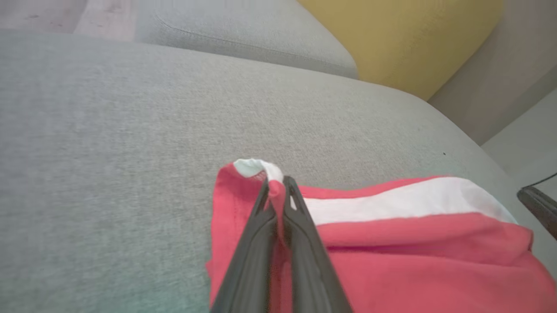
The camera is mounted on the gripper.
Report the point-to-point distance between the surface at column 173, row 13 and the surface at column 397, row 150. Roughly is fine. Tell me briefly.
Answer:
Roughly 45 cm in a straight line.
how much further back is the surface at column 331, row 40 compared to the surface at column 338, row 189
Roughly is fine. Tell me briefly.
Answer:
Around 46 cm deeper.
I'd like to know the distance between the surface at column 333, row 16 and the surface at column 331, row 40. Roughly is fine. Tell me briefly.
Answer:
Roughly 21 cm in a straight line.
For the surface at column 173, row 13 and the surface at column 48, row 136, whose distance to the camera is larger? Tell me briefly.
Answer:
The surface at column 173, row 13 lies farther out.
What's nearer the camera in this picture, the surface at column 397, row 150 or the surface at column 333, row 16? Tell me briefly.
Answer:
The surface at column 397, row 150, it seems.
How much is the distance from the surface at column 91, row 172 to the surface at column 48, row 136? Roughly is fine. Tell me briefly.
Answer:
Close to 4 cm.
